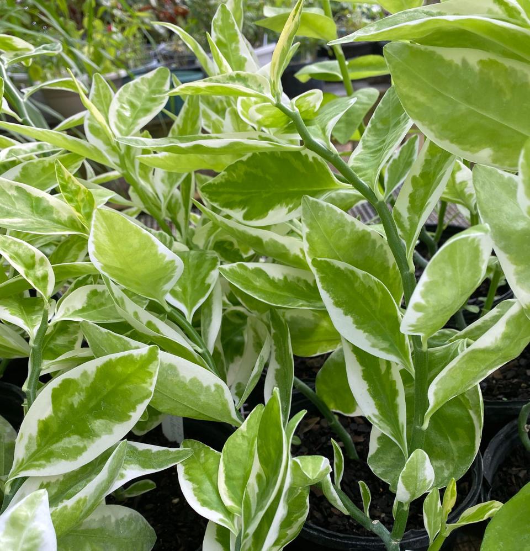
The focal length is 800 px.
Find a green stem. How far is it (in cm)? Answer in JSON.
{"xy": [397, 257], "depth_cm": 42.1}
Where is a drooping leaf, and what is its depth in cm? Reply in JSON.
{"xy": [82, 413], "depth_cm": 41.1}
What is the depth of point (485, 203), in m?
0.363
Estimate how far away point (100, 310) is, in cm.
46.9
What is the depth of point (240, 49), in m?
0.546
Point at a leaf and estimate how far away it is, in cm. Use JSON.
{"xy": [173, 381], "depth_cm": 42.5}
